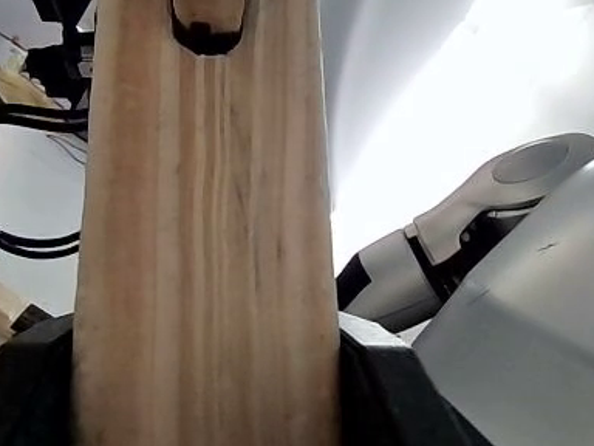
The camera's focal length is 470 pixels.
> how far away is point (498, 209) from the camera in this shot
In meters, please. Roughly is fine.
0.31 m.
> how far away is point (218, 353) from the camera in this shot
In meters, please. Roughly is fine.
0.07 m.
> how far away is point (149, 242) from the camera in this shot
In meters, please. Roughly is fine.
0.08 m.
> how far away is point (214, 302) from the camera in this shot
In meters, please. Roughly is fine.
0.07 m.
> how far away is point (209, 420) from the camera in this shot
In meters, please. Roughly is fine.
0.07 m.
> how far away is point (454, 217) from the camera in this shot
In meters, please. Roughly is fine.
0.33 m.
